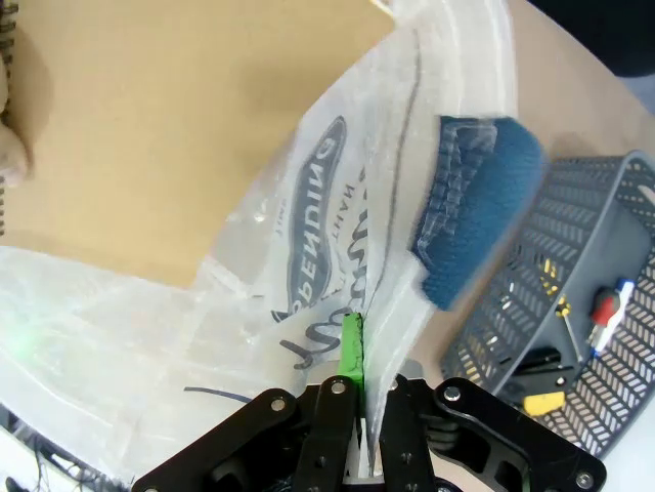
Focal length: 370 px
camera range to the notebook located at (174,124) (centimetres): 34
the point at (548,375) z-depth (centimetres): 39
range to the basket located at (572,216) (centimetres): 27
